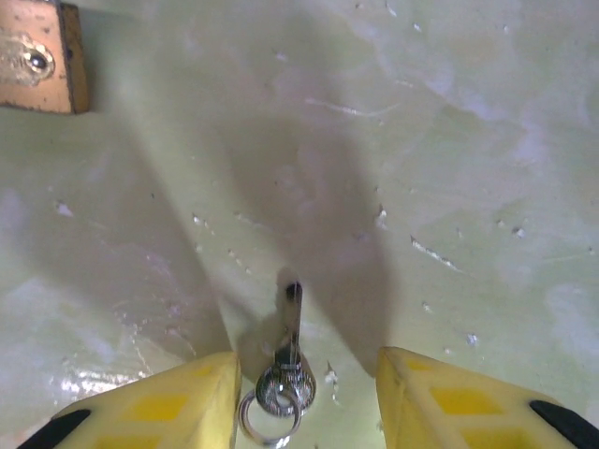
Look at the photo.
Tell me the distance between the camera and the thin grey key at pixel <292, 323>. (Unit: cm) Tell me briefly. I'd estimate 9.7cm.
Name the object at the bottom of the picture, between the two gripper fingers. It is a small metal key on a ring.
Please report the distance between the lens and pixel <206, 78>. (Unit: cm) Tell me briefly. About 10.2cm.
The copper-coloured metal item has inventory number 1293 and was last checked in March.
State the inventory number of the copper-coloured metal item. 1293
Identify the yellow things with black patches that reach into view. Gripper fingers
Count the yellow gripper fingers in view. Two
